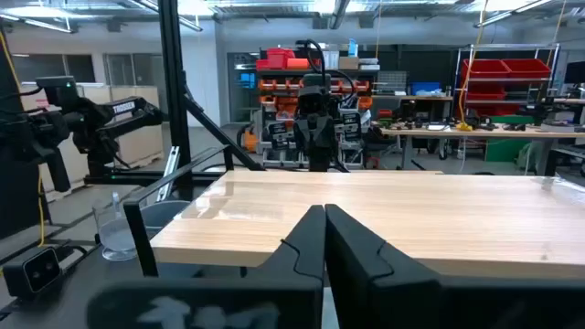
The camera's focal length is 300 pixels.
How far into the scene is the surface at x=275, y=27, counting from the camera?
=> 4.24 m
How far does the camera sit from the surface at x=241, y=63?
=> 4.34 m
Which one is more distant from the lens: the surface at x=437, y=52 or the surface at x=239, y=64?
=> the surface at x=239, y=64
